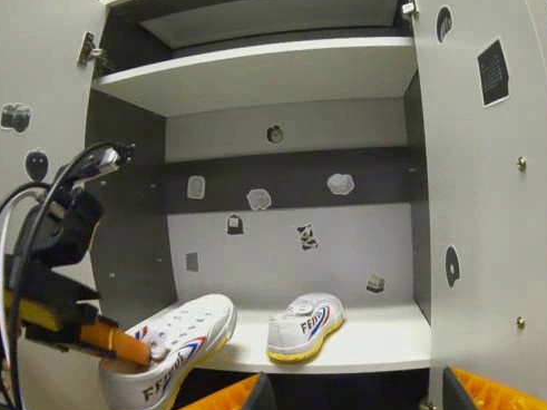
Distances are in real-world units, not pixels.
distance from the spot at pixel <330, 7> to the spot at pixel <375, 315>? 25.5 inches
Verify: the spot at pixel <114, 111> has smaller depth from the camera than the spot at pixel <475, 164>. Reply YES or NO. NO
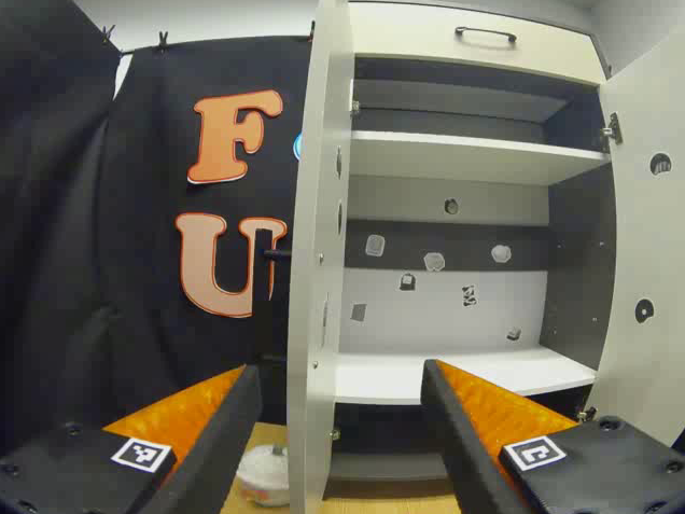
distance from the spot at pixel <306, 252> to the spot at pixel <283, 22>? 48.8 inches
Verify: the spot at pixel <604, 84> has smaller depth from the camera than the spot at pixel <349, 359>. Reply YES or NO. YES
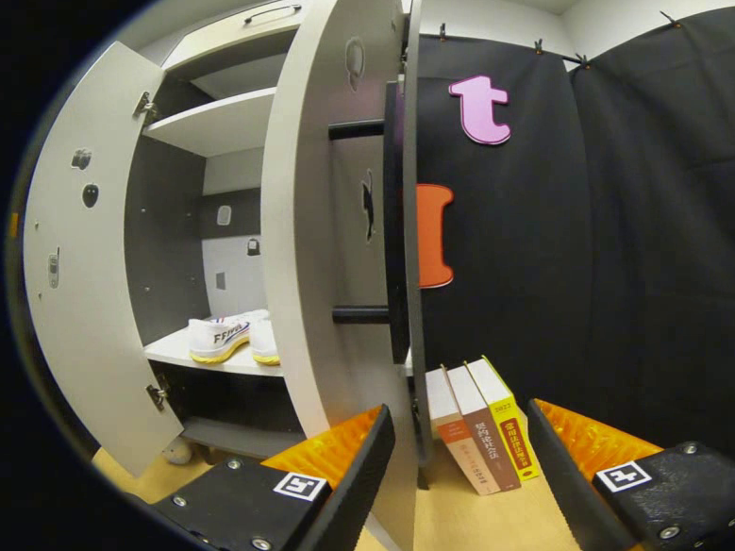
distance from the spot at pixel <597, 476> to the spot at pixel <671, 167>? 34.8 inches
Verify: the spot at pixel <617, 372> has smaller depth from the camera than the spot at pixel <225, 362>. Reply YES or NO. NO
